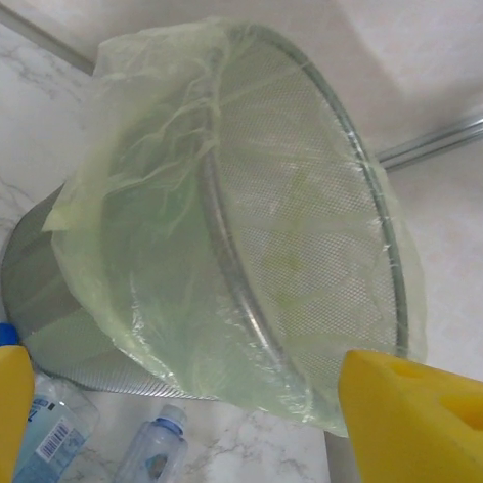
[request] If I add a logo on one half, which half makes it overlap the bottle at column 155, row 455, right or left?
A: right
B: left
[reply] B
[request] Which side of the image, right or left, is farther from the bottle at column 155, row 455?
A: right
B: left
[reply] A
